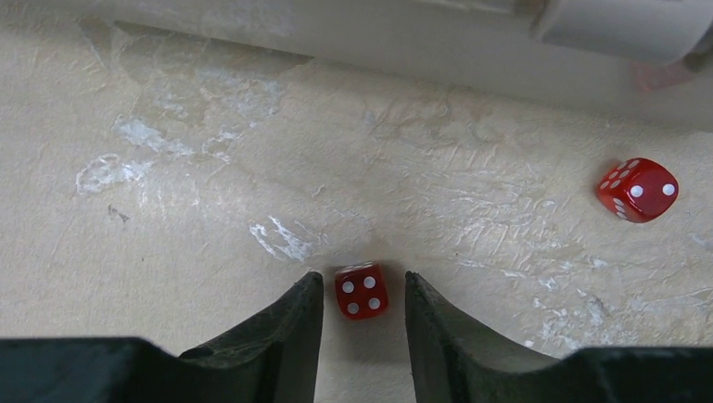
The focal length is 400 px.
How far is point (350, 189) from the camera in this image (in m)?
0.157

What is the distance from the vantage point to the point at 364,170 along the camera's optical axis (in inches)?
6.15

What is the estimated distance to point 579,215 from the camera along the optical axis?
0.150m

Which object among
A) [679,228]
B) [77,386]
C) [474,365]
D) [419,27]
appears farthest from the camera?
[679,228]

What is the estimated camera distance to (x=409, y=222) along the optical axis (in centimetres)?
15.5

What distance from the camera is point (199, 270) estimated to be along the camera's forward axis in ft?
0.527

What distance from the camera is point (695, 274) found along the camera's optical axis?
0.147 meters

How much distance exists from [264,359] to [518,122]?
5.02 inches

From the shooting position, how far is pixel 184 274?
16.1 cm

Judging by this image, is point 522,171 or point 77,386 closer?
point 77,386

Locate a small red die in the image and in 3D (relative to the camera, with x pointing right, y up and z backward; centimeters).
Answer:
(360,291), at (0.2, -3.3, -14.8)

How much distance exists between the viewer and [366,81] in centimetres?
15.6

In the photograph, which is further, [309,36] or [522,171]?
[522,171]

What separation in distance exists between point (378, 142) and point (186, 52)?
0.083 m

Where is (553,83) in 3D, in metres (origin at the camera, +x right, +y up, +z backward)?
(0.061, 0.036, -0.122)

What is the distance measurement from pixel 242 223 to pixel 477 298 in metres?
0.096

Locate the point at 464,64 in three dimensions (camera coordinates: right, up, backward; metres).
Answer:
(0.033, 0.041, -0.121)

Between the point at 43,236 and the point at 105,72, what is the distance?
0.071 m
